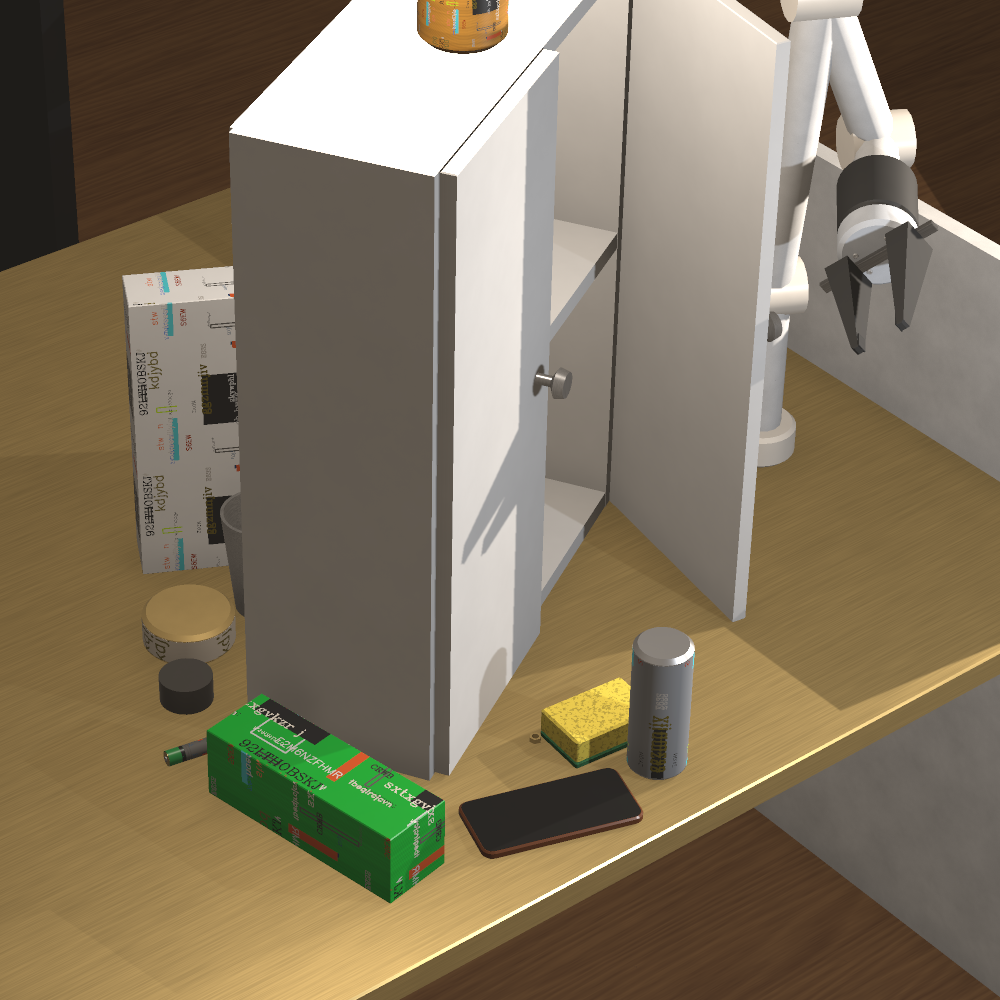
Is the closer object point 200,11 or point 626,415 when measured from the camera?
point 626,415

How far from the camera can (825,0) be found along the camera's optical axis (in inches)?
112.73

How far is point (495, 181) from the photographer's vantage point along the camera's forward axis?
2.580 meters

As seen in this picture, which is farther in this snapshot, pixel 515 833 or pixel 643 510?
pixel 643 510

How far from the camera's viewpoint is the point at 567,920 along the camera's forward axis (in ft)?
11.856

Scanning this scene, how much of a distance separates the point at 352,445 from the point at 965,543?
29.37 inches

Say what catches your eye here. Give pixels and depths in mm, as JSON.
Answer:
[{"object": "battery", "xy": [185, 752], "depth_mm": 2841}, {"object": "cap", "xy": [186, 686], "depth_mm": 2894}]

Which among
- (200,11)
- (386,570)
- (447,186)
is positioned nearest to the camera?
(447,186)

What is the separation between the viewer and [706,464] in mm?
2983

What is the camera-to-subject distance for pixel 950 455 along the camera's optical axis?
3259mm

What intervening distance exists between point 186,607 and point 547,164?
56.8 centimetres

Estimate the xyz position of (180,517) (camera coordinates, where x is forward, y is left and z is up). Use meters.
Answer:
(3.041, 0.298, -0.016)

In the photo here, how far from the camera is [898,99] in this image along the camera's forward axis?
17.008 feet

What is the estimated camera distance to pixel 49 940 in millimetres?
2663

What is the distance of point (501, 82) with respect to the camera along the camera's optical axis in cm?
261.3

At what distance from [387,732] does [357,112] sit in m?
0.567

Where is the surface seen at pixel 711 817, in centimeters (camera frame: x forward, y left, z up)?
(282.2, -18.3, -27.5)

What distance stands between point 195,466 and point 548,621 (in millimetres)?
357
